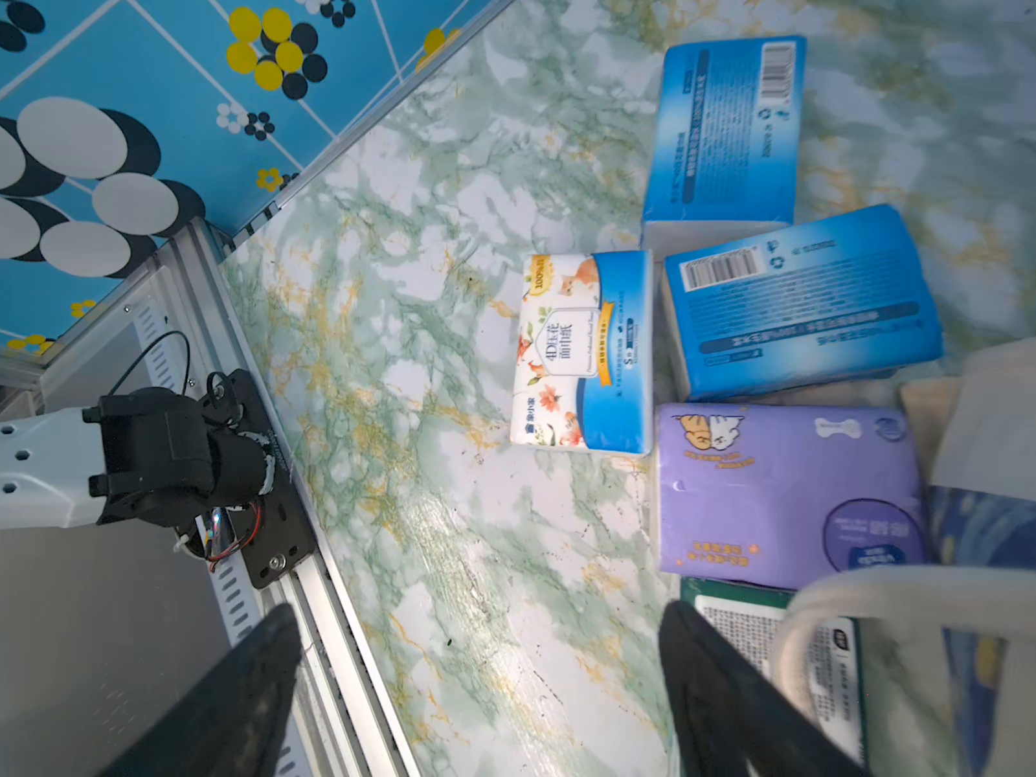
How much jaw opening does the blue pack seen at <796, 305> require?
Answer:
8.9 centimetres
